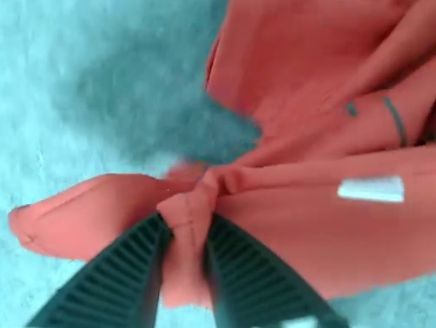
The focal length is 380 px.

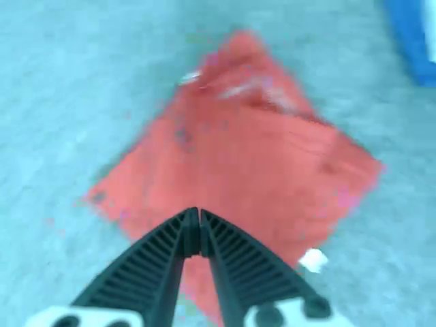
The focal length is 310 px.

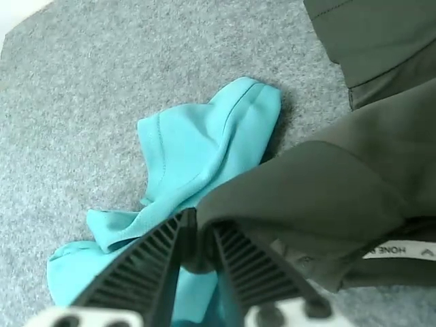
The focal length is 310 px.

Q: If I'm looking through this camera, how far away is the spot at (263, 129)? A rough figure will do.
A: 230 mm
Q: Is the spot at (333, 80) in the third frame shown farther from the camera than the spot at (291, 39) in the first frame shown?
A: Yes
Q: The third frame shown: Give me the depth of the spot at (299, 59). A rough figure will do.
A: 250 mm
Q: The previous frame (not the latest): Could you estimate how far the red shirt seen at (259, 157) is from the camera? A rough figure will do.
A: 217 mm
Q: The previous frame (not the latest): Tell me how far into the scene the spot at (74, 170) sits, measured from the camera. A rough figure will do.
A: 228 mm
